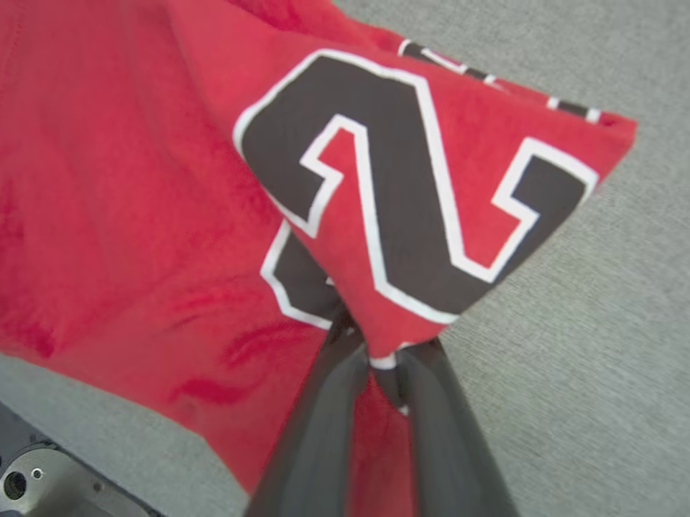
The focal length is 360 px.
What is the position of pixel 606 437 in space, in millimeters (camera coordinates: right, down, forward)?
(107, 74, 136)

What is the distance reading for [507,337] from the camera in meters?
0.140

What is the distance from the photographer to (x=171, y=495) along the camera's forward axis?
0.158 metres

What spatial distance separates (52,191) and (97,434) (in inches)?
4.31

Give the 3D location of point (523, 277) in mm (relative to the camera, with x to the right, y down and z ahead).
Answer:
(73, 8, 140)

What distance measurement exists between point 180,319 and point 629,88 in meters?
0.204

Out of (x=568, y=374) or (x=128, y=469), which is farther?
(x=128, y=469)

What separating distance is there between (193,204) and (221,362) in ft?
0.184

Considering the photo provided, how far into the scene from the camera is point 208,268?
0.383 ft

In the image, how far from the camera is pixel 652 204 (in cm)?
13.9

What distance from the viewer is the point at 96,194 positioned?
0.412 ft

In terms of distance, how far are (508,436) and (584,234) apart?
8.9 cm

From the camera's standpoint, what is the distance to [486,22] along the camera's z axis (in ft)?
0.480

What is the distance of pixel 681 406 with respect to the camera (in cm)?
13.5

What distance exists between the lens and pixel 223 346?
0.127 metres

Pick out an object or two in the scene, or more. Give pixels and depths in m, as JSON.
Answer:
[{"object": "garment", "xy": [87, 202], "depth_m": 0.126}]

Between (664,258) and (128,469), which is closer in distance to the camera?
(664,258)
